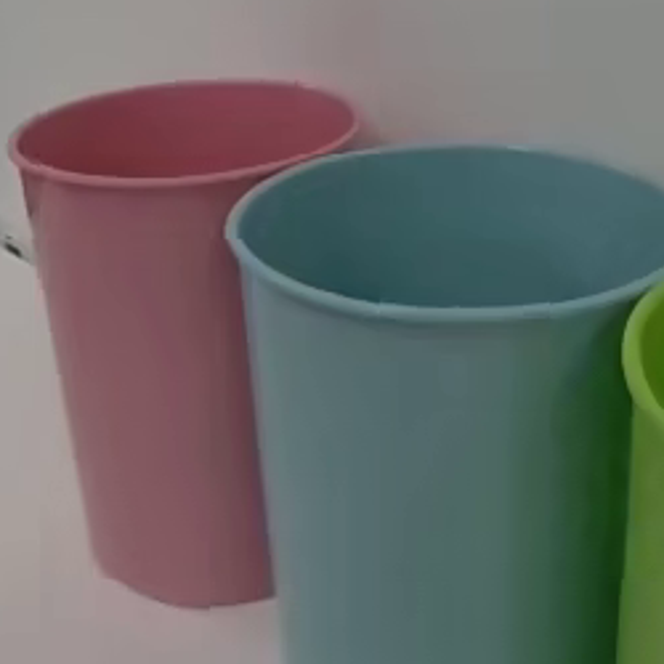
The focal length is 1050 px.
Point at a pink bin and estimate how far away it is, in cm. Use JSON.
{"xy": [139, 282], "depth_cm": 43.0}
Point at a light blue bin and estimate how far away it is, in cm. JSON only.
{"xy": [442, 394], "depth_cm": 30.5}
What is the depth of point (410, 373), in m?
0.304
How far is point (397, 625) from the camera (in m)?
0.352
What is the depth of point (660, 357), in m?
0.295
